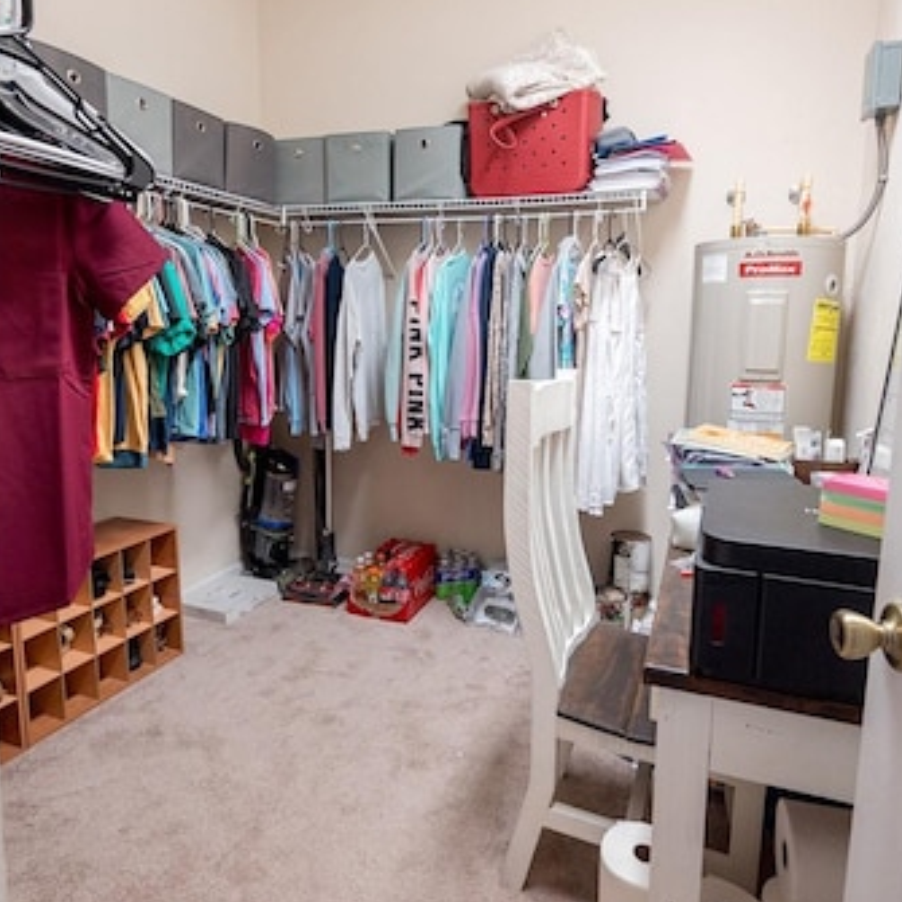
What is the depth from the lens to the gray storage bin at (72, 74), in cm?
185.4
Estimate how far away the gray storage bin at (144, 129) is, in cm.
210.4
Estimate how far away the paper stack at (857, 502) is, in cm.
89.5
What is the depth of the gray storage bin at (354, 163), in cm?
265.8
